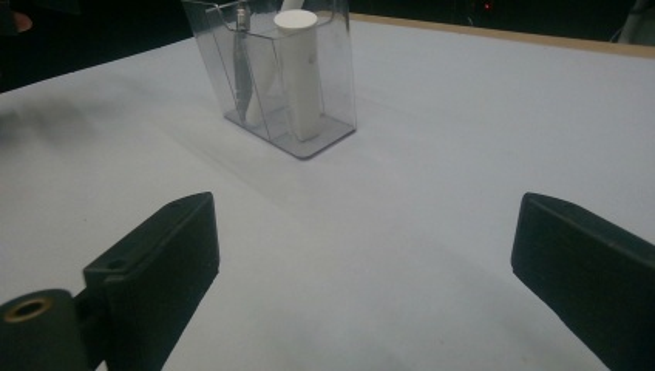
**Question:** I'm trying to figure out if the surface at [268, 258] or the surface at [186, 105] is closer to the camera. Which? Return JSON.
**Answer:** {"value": "surface at [268, 258]"}

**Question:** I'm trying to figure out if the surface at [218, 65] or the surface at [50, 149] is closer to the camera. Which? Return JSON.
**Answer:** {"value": "surface at [218, 65]"}

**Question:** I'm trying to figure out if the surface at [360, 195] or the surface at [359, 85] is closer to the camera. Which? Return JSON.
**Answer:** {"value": "surface at [360, 195]"}

